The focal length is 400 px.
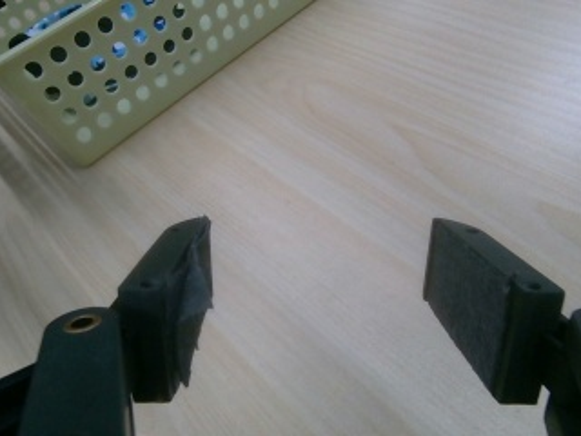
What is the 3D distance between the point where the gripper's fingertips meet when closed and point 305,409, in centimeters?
8.2

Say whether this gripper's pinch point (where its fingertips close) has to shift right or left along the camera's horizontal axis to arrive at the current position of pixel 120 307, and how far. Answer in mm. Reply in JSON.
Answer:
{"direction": "left", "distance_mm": 36}

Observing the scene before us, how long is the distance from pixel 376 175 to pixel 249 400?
127 mm

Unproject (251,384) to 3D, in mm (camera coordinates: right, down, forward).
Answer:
(-16, 70, 165)

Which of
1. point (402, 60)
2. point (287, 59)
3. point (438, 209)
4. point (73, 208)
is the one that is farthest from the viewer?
point (287, 59)

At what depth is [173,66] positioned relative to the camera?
0.855ft

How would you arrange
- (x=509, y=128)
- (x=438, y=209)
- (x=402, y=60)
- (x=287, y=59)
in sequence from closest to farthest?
(x=438, y=209) < (x=509, y=128) < (x=402, y=60) < (x=287, y=59)

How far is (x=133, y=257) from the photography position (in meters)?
0.210

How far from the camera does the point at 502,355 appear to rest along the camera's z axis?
0.073 meters

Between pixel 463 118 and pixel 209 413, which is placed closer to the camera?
pixel 209 413

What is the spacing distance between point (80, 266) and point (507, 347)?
0.209m

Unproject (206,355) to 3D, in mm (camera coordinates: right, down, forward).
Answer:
(-38, 61, 175)

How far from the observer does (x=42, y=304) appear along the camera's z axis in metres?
0.203

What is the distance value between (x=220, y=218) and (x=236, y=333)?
6.5 cm

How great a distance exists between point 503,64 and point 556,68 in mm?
28

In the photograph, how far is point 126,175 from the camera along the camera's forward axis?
24.4cm

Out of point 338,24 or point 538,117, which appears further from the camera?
point 338,24

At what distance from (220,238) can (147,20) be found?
0.136 meters

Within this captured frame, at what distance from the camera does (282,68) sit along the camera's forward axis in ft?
0.907

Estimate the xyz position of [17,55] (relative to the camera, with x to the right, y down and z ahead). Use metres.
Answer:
(-0.131, -0.078, 0.185)

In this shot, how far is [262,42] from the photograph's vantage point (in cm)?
29.7

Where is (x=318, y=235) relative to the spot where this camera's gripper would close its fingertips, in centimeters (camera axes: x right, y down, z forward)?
(0.7, 0.2, 8.6)

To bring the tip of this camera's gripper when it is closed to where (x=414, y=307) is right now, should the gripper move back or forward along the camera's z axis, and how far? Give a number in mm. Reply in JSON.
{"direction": "forward", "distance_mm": 58}

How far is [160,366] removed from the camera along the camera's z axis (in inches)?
2.69

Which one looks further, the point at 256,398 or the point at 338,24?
the point at 338,24

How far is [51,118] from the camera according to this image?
21.8 cm

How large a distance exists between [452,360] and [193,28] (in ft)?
0.779
